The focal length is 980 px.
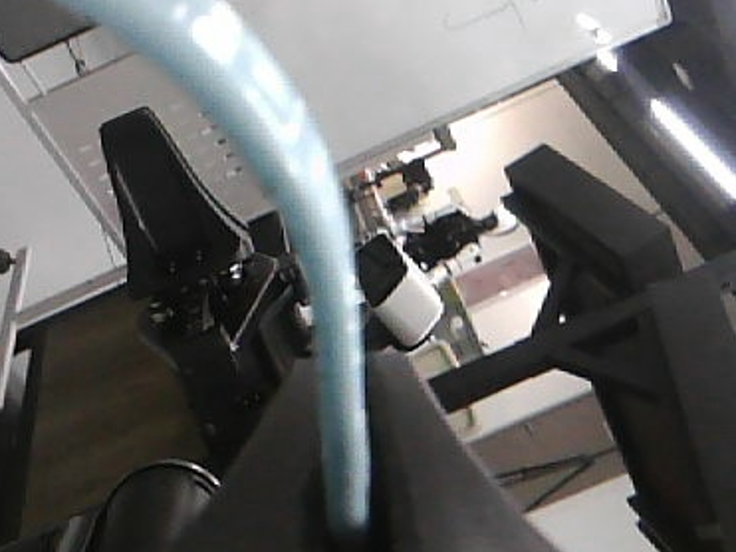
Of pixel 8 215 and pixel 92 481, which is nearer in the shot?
pixel 92 481

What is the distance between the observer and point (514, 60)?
202.5cm

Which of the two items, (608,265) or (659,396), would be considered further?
(608,265)

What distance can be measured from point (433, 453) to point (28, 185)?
9.073 ft

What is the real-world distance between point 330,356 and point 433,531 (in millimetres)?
16

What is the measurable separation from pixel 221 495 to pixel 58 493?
192.4 centimetres

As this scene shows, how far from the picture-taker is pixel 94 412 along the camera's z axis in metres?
1.99

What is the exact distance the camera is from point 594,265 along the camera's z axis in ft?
5.71

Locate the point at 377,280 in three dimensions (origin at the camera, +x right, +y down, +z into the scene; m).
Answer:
(0.004, 0.002, 0.423)

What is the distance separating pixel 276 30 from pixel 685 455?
3.578 feet

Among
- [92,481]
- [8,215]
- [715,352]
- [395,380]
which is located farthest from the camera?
[8,215]

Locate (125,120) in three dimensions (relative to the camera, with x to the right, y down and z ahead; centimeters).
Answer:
(-10.0, -6.4, 39.9)

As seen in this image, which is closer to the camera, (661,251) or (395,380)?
(395,380)

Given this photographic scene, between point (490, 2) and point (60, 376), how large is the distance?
3.922 feet

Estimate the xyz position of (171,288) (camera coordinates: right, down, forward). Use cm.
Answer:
(-8.3, 0.5, 41.1)

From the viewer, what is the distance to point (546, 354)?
61.06 inches

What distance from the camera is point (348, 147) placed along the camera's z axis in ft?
6.83

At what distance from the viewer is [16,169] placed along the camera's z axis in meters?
2.65

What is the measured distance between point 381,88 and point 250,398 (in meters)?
1.67

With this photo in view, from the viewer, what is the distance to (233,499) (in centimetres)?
8.5

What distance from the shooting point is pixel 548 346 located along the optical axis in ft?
5.12

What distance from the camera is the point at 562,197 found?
1.83 meters

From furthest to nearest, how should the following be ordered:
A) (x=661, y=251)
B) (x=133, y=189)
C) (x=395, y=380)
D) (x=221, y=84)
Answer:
(x=661, y=251) > (x=133, y=189) > (x=395, y=380) > (x=221, y=84)
